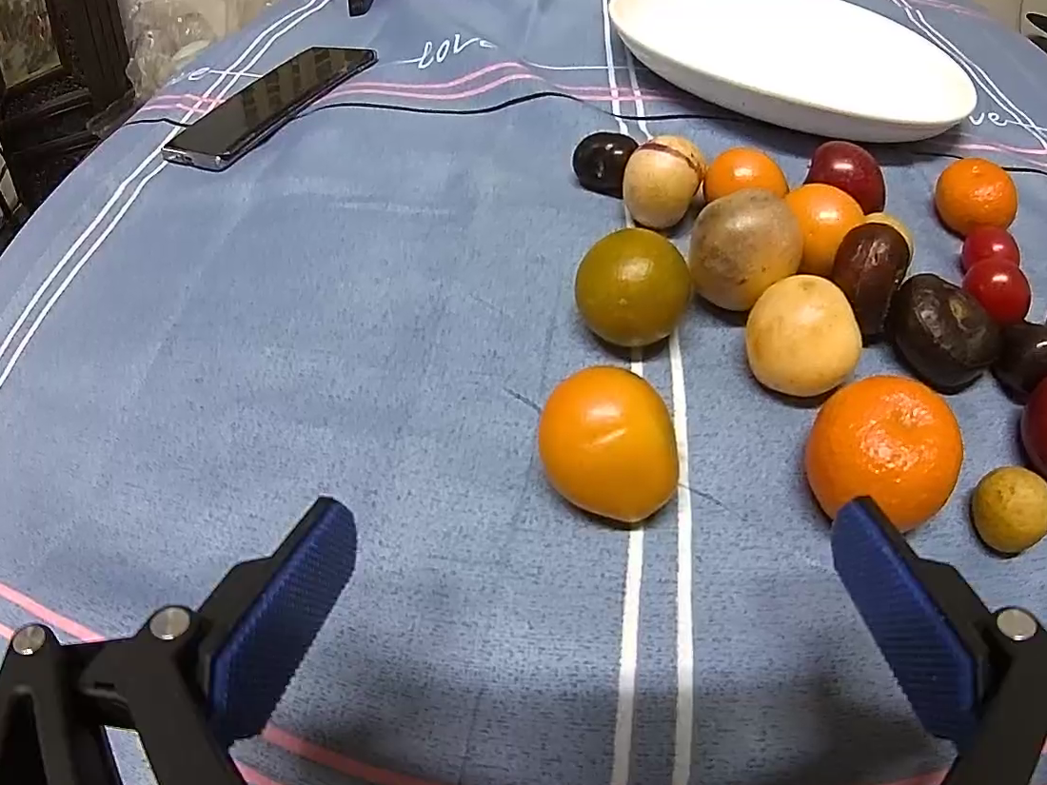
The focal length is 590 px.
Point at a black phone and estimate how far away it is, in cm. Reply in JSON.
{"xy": [270, 105], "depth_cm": 32.2}
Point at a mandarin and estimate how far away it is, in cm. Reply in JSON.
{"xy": [884, 450], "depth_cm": 13.5}
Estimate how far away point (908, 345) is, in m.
0.18
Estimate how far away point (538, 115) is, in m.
0.30
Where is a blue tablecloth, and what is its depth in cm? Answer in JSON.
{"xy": [307, 321], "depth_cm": 20.7}
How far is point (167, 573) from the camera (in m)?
0.14
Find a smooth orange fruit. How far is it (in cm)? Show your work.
Location: (608, 444)
Edge pixels: (599, 365), (614, 522)
Apparent size = sqrt((614 - 599)**2 + (522 - 365)**2) = 158 px
True size ~ 4.1 cm
Depth = focal length * true size / apparent size = 590 * 4.1 / 158 = 15.3 cm
